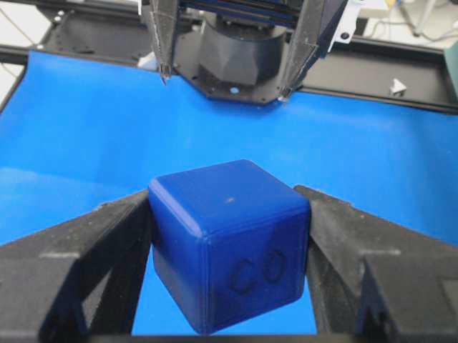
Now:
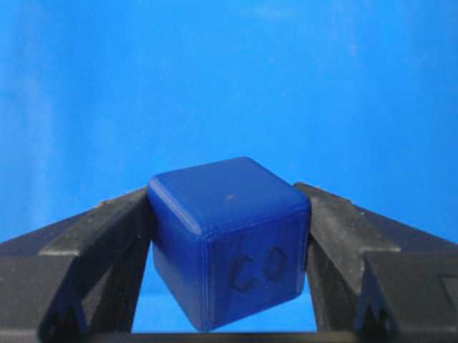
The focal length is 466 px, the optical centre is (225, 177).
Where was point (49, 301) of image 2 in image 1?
on the gripper
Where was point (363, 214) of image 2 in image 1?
on the gripper
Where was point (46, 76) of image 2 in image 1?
hidden
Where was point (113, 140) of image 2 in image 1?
hidden
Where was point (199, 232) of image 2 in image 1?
moved
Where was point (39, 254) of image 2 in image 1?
on the gripper
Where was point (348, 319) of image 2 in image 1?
on the gripper
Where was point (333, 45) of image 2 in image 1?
hidden
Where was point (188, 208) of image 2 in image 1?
moved
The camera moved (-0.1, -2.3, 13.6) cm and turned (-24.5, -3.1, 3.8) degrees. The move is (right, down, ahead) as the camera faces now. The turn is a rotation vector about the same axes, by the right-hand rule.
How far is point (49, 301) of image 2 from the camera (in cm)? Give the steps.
In image 1: it moves with the camera, so can't triangulate
Estimated depth: about 7.9 cm
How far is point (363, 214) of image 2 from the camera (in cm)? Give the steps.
In image 1: it moves with the camera, so can't triangulate
Estimated depth: about 11.8 cm
